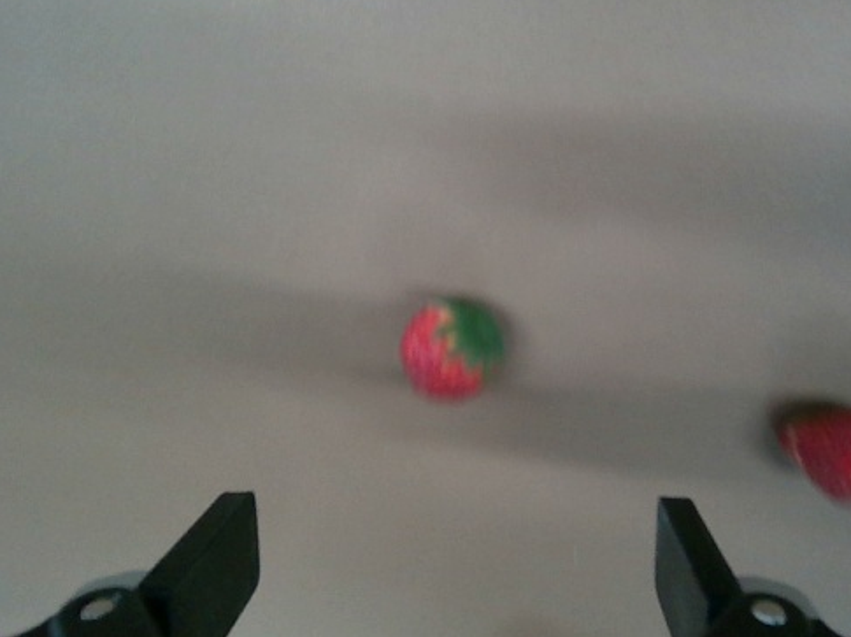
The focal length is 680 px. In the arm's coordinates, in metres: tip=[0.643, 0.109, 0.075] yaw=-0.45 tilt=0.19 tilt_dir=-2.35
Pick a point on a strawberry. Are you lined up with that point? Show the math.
Strawberry: pixel (455, 339)
Going straight down, the gripper lands at: (483, 398)
Gap right in the image ≈ -0.008 m
Gap up in the image ≈ 0.021 m
Image right, in the arm's axes = (cos(yaw), sin(yaw)) = (cos(-0.45), sin(-0.45)) = (0.900, -0.435)
Image up, in the arm's axes = (-sin(yaw), cos(yaw)) = (0.435, 0.900)
Move = gap right * image right + gap up * image up = -0.008 * (0.900, -0.435) + 0.021 * (0.435, 0.900) = (0.002, 0.022) m
Target = tip + move = (0.643, 0.109) + (0.002, 0.022) = (0.645, 0.131) m
Distance to move = sqrt(0.002^2 + 0.022^2) = 0.022 m
Lined up (within 0.02 m)? 0.022 >= 0.02, so no
